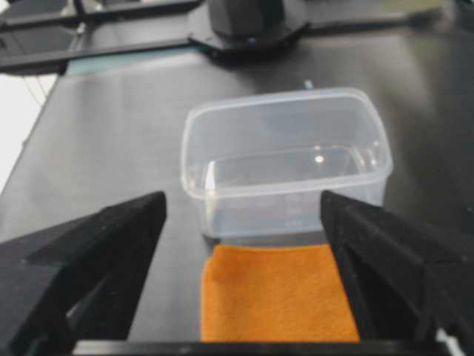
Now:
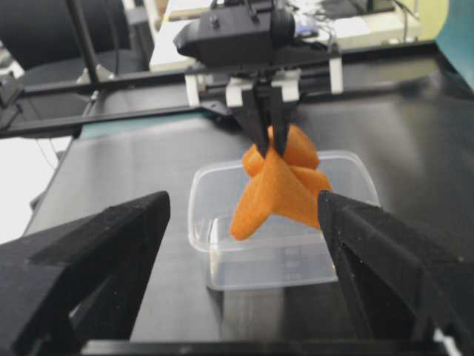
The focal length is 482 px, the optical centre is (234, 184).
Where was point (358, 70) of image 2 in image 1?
[367, 1]
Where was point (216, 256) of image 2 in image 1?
[212, 202]
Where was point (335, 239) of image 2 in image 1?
on the gripper
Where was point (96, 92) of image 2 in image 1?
[83, 24]
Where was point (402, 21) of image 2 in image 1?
out of view
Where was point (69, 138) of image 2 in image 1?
[55, 75]
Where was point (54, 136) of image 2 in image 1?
[41, 72]
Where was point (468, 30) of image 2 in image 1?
out of view
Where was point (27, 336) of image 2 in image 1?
on the gripper
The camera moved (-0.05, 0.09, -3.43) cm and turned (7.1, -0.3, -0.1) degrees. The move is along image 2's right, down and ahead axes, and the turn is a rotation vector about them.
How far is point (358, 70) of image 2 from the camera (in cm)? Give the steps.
In image 1: (367, 1)
Lens distortion: small
Corrected for the turn = (367, 1) rotated by (-7.1, 0.3, 0.1) degrees = (365, 67)
Shift in x = 365 - 358 = 7 px, too small to triangulate
Estimated depth ≈ 80.4 cm
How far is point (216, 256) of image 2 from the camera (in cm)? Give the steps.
In image 1: (212, 202)
Lens distortion: small
Corrected for the turn = (212, 202) rotated by (-7.1, 0.3, 0.1) degrees = (214, 262)
Shift in y = 262 - 256 = 6 px, too small to triangulate
Estimated depth ≈ 44.9 cm
